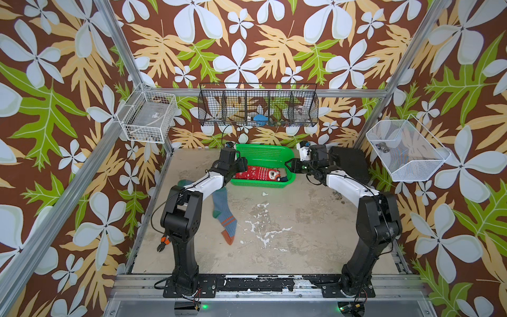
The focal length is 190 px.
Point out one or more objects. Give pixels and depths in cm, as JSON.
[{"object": "white wire basket", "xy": [146, 117], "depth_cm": 86.2}, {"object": "white mesh basket", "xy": [408, 151], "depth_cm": 83.1}, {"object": "black wire shelf basket", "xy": [224, 104], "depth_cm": 98.8}]
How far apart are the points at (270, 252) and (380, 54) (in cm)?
98.1
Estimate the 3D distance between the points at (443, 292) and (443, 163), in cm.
44.9
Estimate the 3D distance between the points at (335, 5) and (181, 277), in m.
1.090
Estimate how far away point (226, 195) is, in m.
1.019
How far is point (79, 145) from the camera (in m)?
0.605
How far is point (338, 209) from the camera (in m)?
0.974
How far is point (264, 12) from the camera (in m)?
0.713
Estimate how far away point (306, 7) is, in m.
0.698
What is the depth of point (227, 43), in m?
0.795
